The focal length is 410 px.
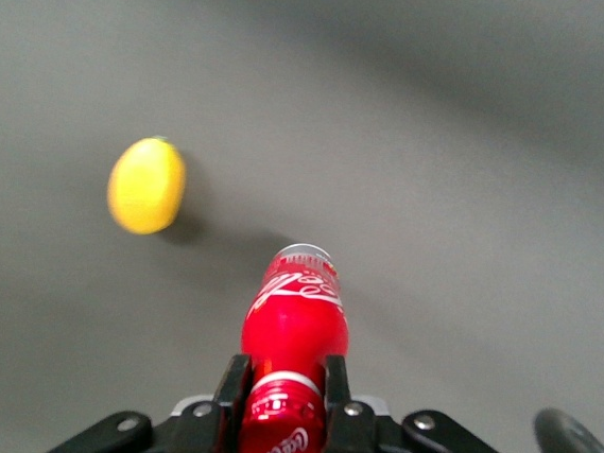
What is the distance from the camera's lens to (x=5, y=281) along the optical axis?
40.3 cm

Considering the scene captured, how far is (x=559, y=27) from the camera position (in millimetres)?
353

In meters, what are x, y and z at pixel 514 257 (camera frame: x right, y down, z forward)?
(0.199, 0.029, 0.377)

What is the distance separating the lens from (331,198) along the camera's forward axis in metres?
0.38

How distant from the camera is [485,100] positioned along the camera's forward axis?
363 mm

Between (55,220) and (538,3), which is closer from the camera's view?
(538,3)

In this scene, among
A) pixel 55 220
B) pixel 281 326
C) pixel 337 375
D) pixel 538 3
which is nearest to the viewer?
pixel 337 375

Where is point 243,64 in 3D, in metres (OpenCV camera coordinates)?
(-0.052, -0.144, 0.367)

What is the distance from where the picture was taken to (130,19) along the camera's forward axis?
36.6 centimetres

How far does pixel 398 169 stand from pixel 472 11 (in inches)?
5.88

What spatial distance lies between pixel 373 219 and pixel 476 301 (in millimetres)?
127

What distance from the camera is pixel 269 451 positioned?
0.12 metres

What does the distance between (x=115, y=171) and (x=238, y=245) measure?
133 mm

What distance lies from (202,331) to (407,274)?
0.676ft

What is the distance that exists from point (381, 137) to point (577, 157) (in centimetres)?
17.9

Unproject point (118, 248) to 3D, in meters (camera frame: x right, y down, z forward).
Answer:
(-0.176, 0.021, 0.393)

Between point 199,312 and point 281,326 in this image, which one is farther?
point 199,312

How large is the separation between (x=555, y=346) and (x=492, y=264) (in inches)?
4.08

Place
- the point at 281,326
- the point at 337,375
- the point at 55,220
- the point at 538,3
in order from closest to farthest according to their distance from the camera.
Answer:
the point at 337,375
the point at 281,326
the point at 538,3
the point at 55,220

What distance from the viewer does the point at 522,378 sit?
0.39 m

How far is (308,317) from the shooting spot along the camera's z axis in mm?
162

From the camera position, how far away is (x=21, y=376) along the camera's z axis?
0.42 m

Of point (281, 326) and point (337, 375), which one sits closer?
point (337, 375)
